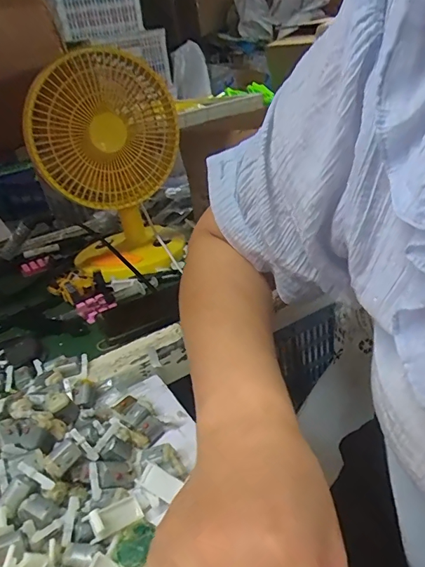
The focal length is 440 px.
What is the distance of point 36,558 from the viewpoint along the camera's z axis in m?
0.275

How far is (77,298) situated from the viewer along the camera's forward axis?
64.9cm

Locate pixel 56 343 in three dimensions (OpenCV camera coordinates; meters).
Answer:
(-0.204, 0.078, 0.578)

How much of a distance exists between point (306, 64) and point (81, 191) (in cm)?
44.6

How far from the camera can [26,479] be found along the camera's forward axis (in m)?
0.324

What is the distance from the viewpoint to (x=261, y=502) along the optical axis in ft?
0.590

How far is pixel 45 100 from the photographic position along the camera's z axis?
62.9 centimetres

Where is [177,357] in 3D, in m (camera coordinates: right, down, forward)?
(-0.040, 0.084, 0.506)

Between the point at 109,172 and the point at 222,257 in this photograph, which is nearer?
the point at 222,257

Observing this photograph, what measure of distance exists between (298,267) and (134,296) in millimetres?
367

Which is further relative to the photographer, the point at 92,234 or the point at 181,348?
the point at 92,234

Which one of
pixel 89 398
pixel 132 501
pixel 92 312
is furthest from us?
pixel 92 312

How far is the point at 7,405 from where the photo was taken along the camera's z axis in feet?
1.296

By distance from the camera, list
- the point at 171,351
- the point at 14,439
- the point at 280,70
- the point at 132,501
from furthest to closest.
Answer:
the point at 280,70, the point at 171,351, the point at 14,439, the point at 132,501

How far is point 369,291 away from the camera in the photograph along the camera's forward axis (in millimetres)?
252

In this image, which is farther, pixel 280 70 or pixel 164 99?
pixel 280 70

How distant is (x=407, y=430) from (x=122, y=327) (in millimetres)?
387

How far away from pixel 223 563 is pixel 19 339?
49.5 centimetres

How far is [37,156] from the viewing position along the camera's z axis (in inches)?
23.59

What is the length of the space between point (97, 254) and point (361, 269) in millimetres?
594

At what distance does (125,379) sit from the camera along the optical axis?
0.474 meters

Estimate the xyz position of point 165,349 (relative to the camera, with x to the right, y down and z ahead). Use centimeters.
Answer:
(-5.3, 7.4, 50.0)

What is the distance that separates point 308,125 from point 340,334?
460mm
